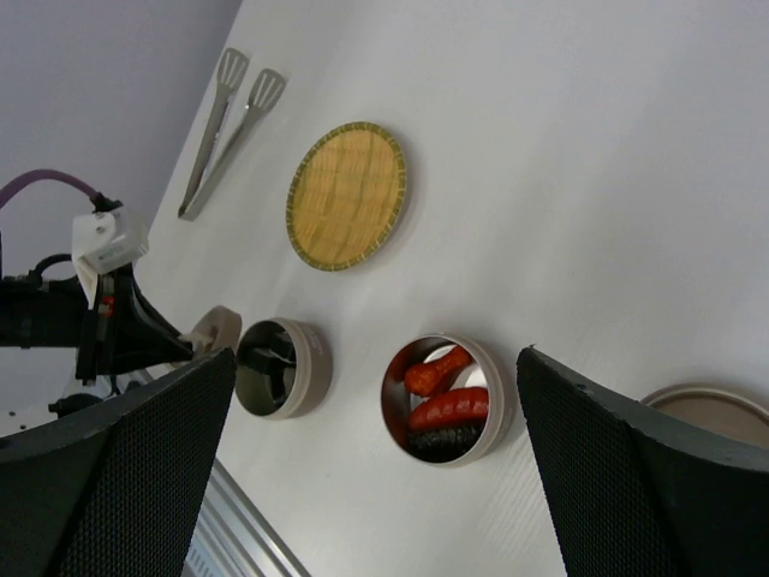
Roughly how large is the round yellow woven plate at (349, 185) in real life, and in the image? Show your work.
Actual span ≈ 17.5 cm
Edge pixels: (312, 264), (380, 128)
Span in the image = sqrt((380 - 312)^2 + (264 - 128)^2) = 152 px
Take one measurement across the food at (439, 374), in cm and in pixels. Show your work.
Actual span ≈ 2.9 cm
Edge pixels: (433, 361), (446, 389)
Span in the image = sqrt((446 - 433)^2 + (389 - 361)^2) = 31 px
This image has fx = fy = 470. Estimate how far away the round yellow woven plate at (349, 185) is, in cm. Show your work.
Distance = focal length * actual span / span in the image = 470 * 17.5 / 152 = 54.1 cm
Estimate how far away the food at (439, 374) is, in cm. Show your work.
Distance = focal length * actual span / span in the image = 470 * 2.9 / 31 = 44.0 cm
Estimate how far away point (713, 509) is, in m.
0.06
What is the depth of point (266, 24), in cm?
72.6
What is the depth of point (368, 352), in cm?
51.6
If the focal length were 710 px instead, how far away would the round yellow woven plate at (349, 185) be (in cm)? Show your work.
Distance = focal length * actual span / span in the image = 710 * 17.5 / 152 = 81.7 cm
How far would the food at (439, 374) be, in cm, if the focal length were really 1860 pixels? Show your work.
Distance = focal length * actual span / span in the image = 1860 * 2.9 / 31 = 174.0 cm
